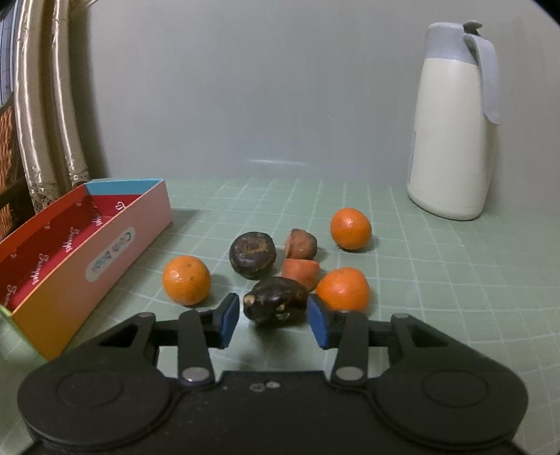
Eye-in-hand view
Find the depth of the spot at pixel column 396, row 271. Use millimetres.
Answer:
approx. 217 millimeters
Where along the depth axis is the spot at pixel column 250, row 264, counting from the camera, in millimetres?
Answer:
approx. 213 millimeters
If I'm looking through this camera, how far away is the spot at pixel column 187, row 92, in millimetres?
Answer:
approx. 438 millimeters
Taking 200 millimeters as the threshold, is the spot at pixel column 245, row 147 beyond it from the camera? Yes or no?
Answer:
yes
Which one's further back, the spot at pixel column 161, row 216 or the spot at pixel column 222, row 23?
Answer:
the spot at pixel column 222, row 23
